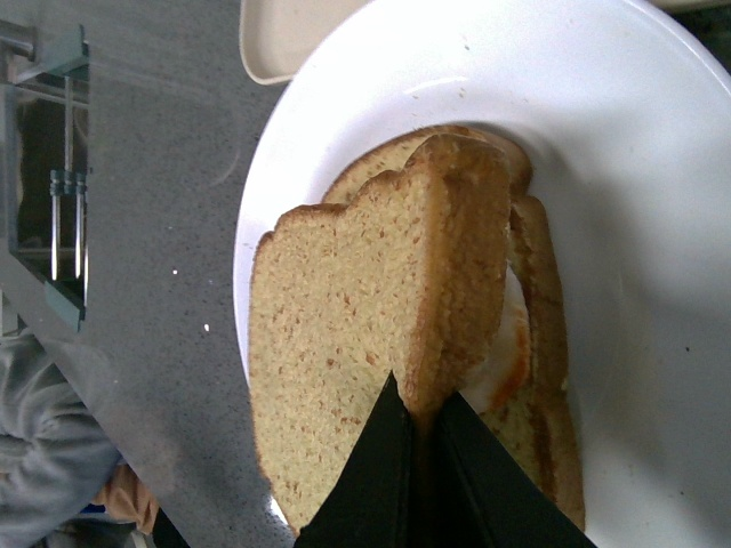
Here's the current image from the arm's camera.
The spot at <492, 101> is 2.7 cm above the table.
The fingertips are 8.4 cm off the table.
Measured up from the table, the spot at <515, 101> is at 2.8 cm.
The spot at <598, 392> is 2.6 cm above the table.
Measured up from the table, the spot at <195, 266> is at 0.0 cm.
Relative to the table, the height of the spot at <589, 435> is 2.7 cm.
